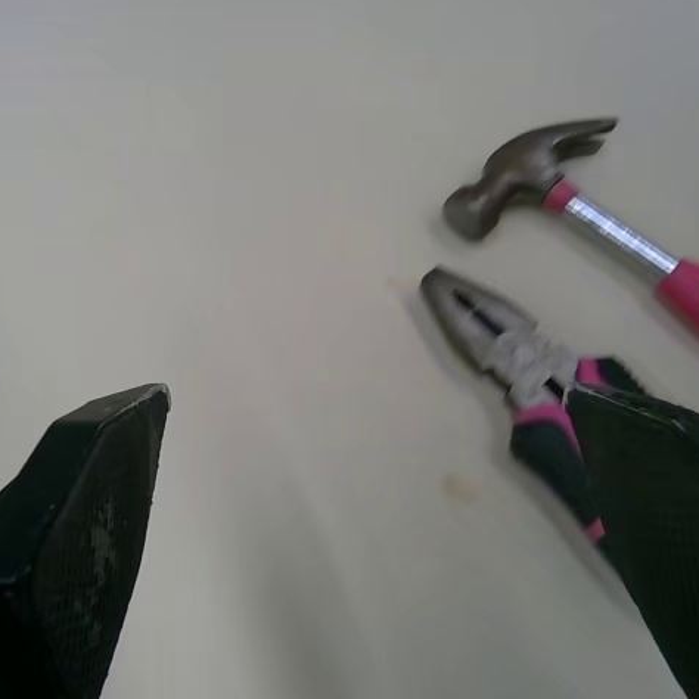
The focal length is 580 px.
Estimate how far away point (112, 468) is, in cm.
7.4
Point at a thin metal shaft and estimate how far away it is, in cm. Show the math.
Pixel: (584, 211)
Edges: (568, 202), (670, 272)
Apparent size = sqrt((670 - 568)**2 + (272 - 202)**2) = 124 px
Actual size ~ 4.5 cm
Depth = focal length * actual size / apparent size = 580 * 4.5 / 124 = 21.0 cm
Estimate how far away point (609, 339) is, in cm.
21.5
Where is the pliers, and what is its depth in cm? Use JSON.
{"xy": [496, 336], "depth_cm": 20.8}
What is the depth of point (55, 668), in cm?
6.0
